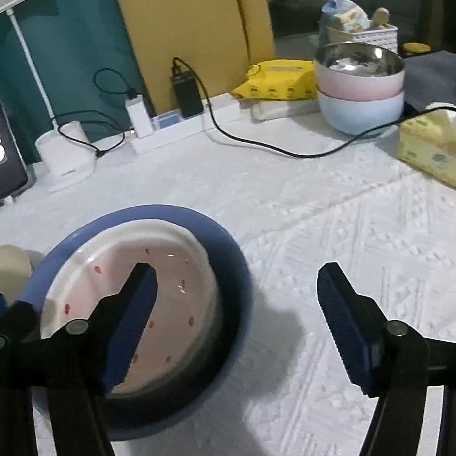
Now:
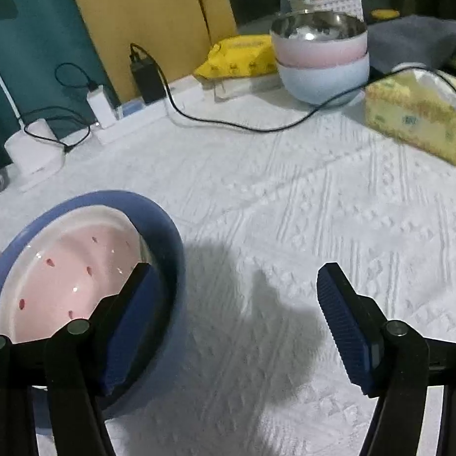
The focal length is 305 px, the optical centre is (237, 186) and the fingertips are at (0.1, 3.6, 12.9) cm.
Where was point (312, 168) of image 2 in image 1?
[348, 196]
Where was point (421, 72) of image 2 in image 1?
[453, 113]
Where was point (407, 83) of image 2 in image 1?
[439, 123]
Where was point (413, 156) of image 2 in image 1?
[440, 191]
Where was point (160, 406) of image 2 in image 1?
[199, 413]
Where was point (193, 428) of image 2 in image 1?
[232, 434]
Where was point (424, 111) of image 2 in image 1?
[453, 150]
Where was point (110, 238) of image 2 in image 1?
[165, 251]
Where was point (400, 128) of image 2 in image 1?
[430, 164]
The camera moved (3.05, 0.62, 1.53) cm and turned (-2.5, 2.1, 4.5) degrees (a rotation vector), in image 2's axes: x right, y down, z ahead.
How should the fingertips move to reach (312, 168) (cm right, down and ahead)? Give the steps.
In image 1: (348, 196)
Lens distortion: too large to triangulate
Depth ≈ 29.0 cm
Right of the camera ≈ 7.3 cm
Down from the camera ≈ -1.8 cm
From the fingertips = (right, down, depth) - fingertips = (7.3, -1.8, 29.0) - (0.1, 3.6, 12.9) = (7.2, -5.4, 16.1) cm
Between the fingers? no
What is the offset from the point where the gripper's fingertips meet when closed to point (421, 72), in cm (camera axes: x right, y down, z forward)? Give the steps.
In image 1: (453, 113)
Lens distortion: too large to triangulate
Depth ≈ 23.6 cm
Right of the camera ≈ 17.5 cm
Down from the camera ≈ -10.8 cm
From the fingertips = (right, down, depth) - fingertips = (17.5, -10.8, 23.6) - (0.1, 3.6, 12.9) = (17.4, -14.4, 10.7) cm
Between the fingers? no
